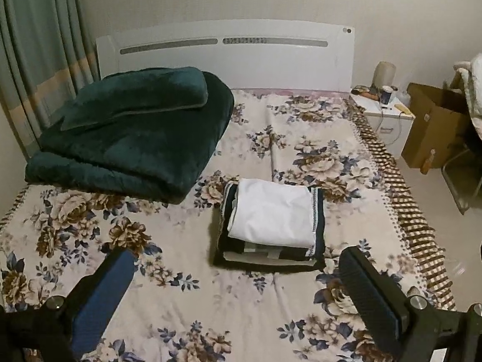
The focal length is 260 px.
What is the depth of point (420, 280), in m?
0.599
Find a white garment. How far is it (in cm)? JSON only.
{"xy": [271, 213], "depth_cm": 68.1}
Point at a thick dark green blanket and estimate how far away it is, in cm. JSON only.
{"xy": [150, 155], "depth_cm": 86.8}
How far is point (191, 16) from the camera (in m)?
1.440
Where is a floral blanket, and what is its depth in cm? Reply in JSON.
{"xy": [222, 351], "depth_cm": 51.3}
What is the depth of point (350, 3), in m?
1.319
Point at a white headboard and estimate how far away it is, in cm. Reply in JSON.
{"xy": [245, 53], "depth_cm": 155.8}
